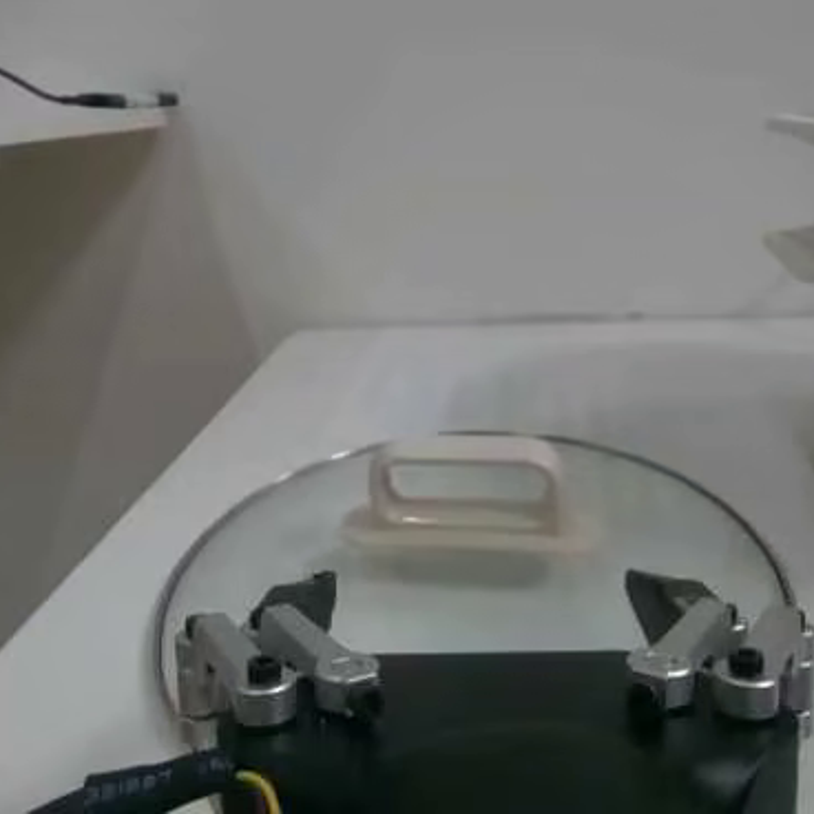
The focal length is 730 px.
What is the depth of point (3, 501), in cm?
83.0
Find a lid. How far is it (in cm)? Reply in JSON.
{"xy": [478, 531], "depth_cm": 32.0}
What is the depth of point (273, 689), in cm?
15.4
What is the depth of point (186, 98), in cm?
63.7
